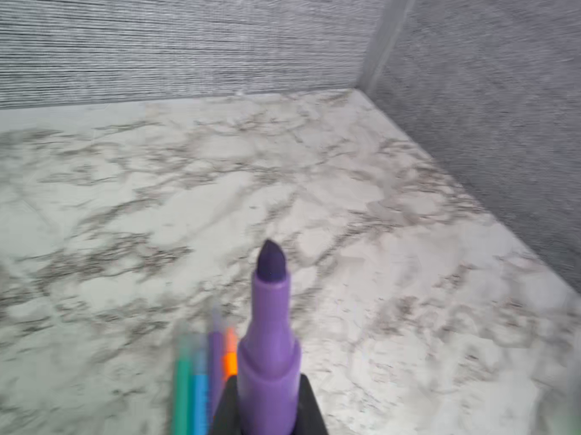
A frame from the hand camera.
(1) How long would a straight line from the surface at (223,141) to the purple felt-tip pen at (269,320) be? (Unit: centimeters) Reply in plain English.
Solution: Around 47 centimeters.
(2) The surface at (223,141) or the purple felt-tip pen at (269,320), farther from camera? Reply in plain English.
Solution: The surface at (223,141) is further.
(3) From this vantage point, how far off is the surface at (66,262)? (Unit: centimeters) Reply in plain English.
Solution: Estimated at 29 centimeters.
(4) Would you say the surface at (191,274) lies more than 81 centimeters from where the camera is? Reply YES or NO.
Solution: NO
